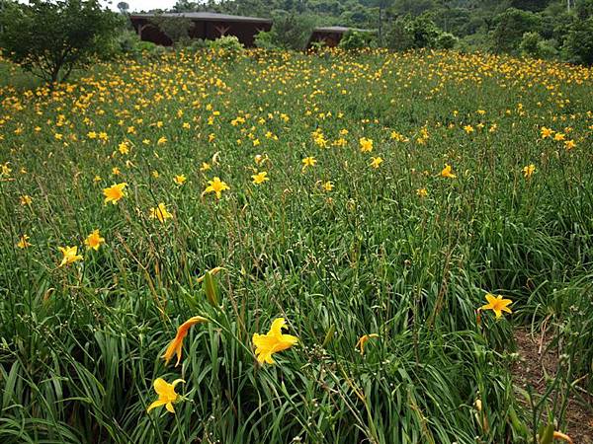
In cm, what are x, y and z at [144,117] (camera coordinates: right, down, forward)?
(-231, -158, 742)

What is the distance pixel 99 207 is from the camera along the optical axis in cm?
368

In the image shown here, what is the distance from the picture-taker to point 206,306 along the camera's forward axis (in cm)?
211

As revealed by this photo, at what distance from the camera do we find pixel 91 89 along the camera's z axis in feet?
32.9

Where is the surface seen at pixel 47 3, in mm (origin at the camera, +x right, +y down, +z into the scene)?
(-5190, -4571, 10195)

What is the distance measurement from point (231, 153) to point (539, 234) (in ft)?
10.6

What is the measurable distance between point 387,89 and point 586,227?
6.64 m

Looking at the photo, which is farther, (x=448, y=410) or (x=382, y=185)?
(x=382, y=185)

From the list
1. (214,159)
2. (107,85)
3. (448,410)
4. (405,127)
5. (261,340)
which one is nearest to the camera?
(261,340)

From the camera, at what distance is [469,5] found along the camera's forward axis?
4200 cm

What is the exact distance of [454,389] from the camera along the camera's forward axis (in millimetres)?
1931

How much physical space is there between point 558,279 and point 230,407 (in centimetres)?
198

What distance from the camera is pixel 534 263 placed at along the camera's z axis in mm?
2918

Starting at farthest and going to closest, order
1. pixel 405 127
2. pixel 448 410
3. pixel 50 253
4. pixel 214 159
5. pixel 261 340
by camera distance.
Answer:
pixel 405 127, pixel 50 253, pixel 214 159, pixel 448 410, pixel 261 340

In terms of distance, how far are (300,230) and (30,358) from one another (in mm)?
1568

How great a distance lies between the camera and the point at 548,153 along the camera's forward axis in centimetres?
349

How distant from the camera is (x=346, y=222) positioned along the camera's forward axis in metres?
3.04

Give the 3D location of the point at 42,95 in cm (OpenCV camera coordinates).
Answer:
(-484, -243, 933)

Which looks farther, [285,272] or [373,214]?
[373,214]

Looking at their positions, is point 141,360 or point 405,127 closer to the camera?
point 141,360

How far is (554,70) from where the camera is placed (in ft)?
34.1

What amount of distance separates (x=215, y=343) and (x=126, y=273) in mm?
706

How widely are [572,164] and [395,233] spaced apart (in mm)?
1559
